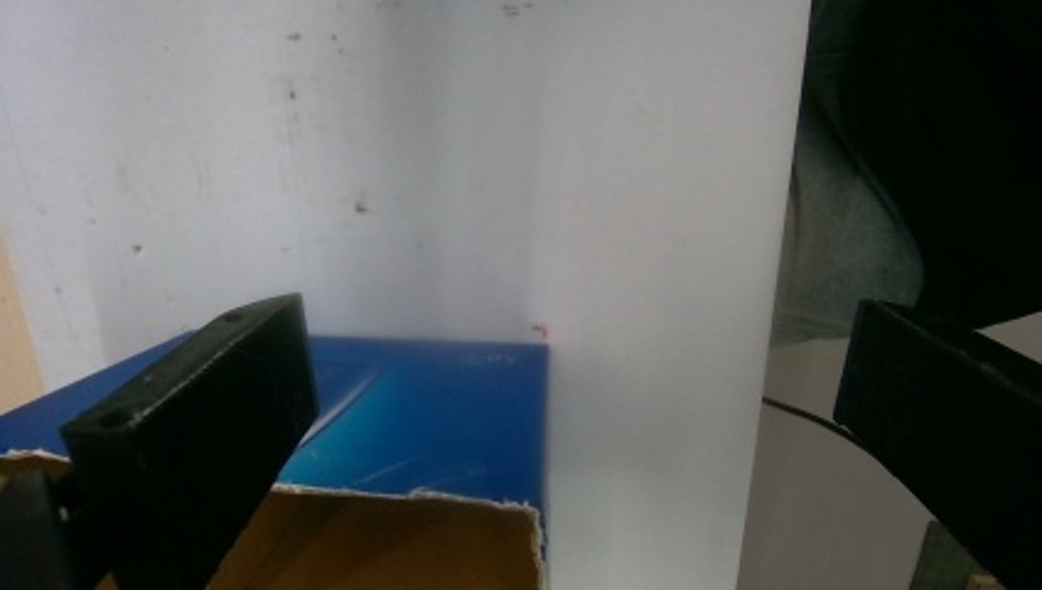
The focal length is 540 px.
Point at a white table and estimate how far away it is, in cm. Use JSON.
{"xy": [492, 185], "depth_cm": 32.4}
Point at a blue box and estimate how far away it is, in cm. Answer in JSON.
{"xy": [421, 431], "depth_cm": 23.9}
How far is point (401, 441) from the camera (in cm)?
23.1
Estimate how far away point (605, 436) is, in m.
0.366
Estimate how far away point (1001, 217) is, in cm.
34.5
